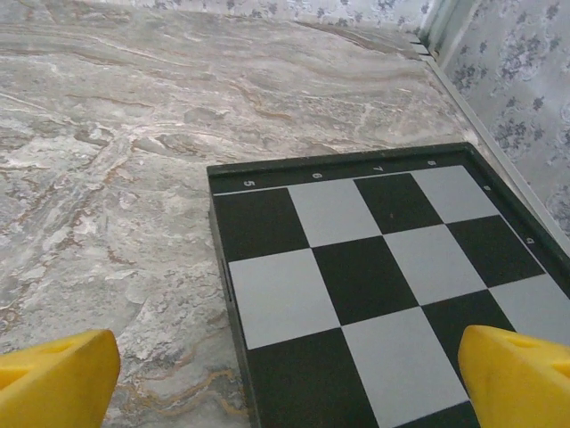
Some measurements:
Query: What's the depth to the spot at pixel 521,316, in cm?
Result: 15.4 centimetres
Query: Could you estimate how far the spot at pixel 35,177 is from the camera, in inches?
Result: 8.6 inches
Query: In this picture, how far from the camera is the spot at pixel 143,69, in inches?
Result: 12.1 inches
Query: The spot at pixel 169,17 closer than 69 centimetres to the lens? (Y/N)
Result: Y
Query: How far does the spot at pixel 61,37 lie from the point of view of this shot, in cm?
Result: 31.9 centimetres
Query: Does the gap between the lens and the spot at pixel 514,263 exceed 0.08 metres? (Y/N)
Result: Y
